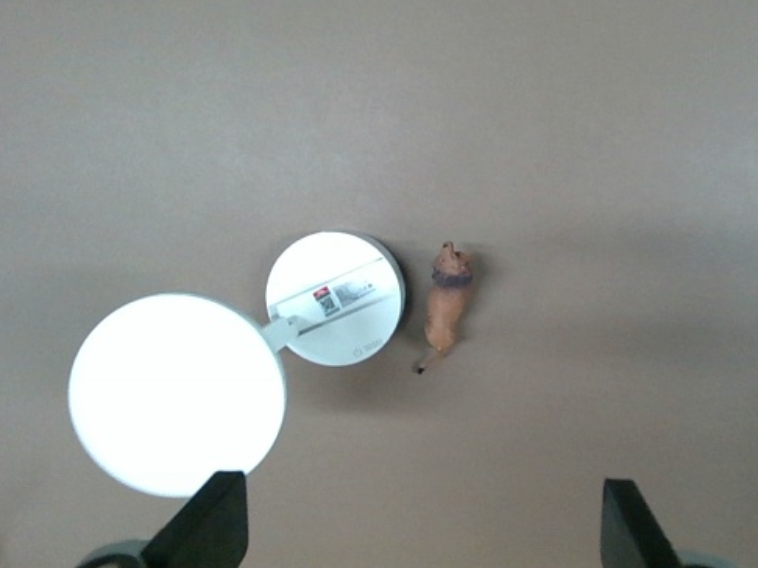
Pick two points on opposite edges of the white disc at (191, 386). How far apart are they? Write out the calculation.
Actual span ≈ 11.5 cm
Edges: (77, 431), (273, 354)
Span in the image = √((273 - 77)² + (431 - 354)²) = 211 px
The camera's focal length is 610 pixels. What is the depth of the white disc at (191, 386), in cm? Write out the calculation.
Depth = focal length · actual span / span in the image = 610 · 11.5 / 211 = 33.2 cm
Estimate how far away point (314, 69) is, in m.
0.528
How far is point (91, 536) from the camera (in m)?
0.591
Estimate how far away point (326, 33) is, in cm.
52.4
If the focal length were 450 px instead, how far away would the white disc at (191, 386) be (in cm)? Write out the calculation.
Depth = focal length · actual span / span in the image = 450 · 11.5 / 211 = 24.5 cm
